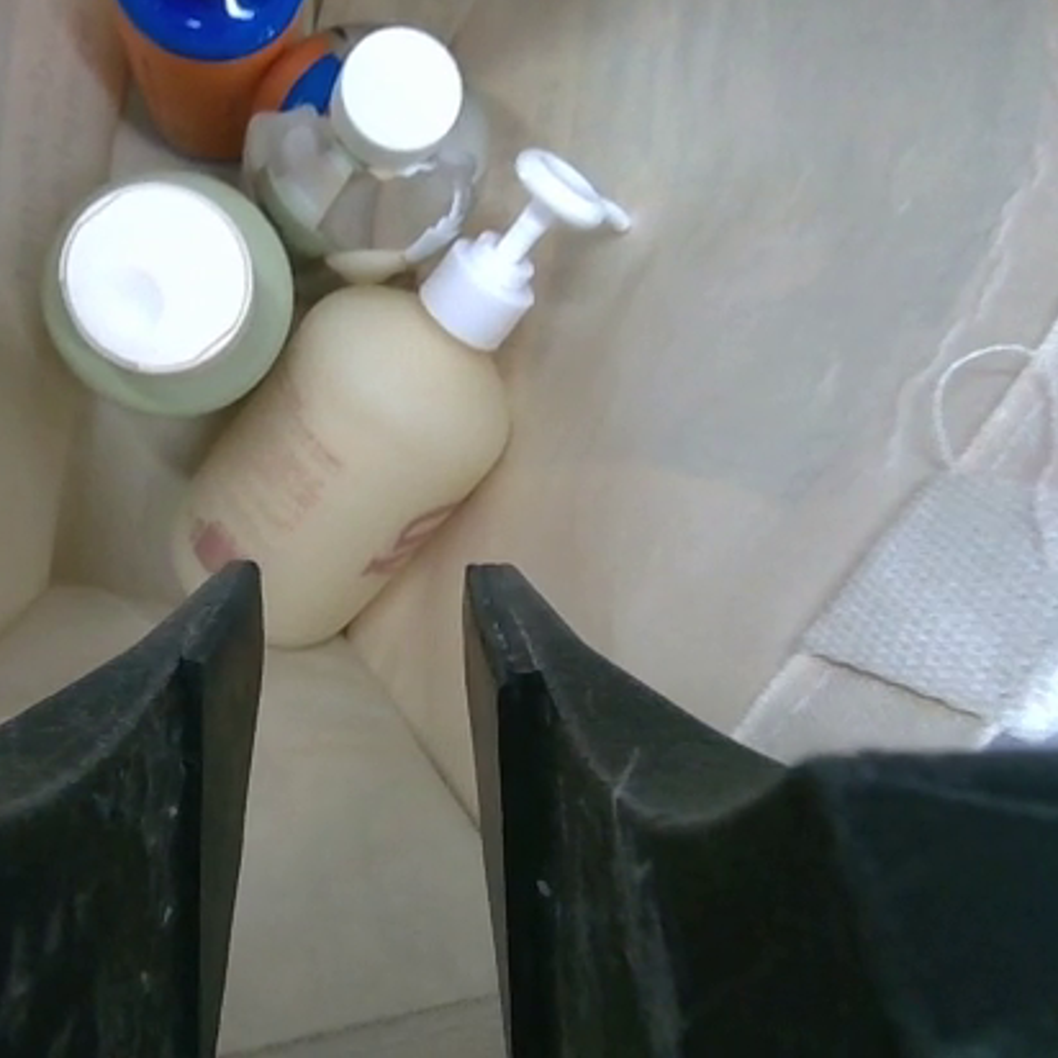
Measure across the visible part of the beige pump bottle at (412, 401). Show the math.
True size ≈ 7.5 cm
Endpoints: (304, 325), (497, 461)
Size in pixels = √((497 − 304)² + (461 − 325)²) = 236 px
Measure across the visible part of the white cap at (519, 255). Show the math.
True size ≈ 5.9 cm
Endpoints: (452, 335), (585, 179)
Size in pixels = √((585 − 452)² + (335 − 179)²) = 205 px
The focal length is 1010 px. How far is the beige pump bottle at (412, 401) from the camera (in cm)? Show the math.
Distance = focal length × true size / size in pixels = 1010 × 7.5 / 236 = 32.1 cm
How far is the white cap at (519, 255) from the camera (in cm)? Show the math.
Distance = focal length × true size / size in pixels = 1010 × 5.9 / 205 = 29.1 cm
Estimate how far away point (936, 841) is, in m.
0.03
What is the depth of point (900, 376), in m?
0.18
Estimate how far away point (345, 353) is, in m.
0.30
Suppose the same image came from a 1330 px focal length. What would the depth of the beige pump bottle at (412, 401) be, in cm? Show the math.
Distance = focal length × true size / size in pixels = 1330 × 7.5 / 236 = 42.3 cm
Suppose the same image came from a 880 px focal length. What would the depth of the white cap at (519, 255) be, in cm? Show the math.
Distance = focal length × true size / size in pixels = 880 × 5.9 / 205 = 25.3 cm
